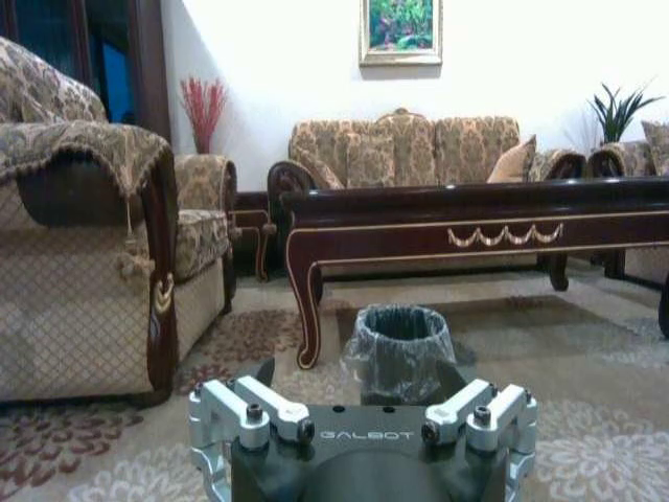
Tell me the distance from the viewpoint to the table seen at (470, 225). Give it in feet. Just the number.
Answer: 4.1
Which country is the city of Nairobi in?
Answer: Nairobi is in Kenya.
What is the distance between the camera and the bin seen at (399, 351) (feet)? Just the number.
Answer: 2.4
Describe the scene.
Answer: A living room has patterned, carved-wood sofas and armchairs around a long dark table with gold trim. A bin lined with a clear plastic bag stands on the floral carpet in front of it, and a framed picture hangs on the white wall. A gripper marked GALBOT is at the bottom of the view.
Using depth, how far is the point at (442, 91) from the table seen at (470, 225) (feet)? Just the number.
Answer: 7.3
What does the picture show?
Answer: It shows a robot gripper facing a lined bin on the carpet of a living room with ornate sofas and a dark wooden table.
